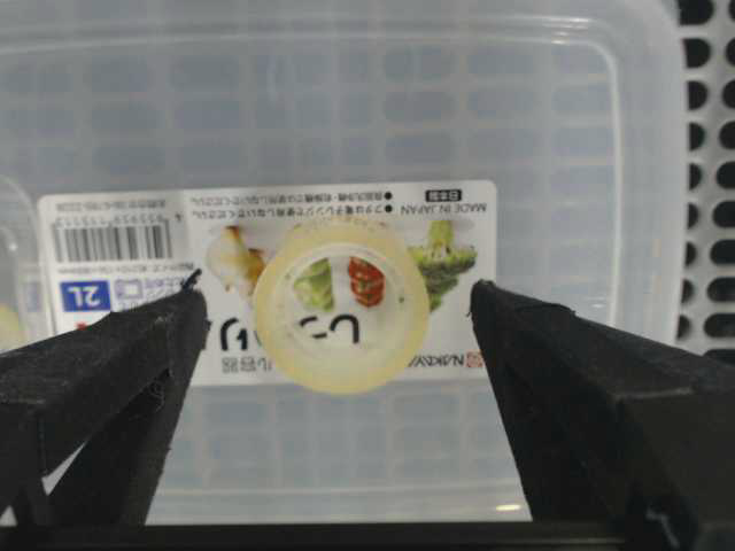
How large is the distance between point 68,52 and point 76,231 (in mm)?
44

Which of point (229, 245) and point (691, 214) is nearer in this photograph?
point (229, 245)

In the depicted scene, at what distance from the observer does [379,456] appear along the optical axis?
0.201 m

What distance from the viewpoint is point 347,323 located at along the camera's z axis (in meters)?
0.191

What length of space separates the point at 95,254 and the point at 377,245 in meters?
0.072

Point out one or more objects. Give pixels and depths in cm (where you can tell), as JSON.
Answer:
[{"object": "cellophane tape", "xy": [341, 304], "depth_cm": 19.0}, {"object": "clear plastic box", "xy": [343, 103]}]

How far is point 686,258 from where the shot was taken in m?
0.267

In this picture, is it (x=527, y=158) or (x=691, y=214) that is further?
(x=691, y=214)

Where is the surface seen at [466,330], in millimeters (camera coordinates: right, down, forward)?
(30, 16, 192)

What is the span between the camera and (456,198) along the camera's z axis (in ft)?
0.600

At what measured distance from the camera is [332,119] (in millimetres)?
179

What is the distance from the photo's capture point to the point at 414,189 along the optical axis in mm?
183

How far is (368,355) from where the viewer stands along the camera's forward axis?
18.8 cm

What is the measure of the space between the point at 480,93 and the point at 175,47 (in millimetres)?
74

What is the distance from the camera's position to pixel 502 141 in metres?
0.180

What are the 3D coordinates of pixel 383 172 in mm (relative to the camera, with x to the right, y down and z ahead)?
(7, -24, 182)

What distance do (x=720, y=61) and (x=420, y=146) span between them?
133 millimetres
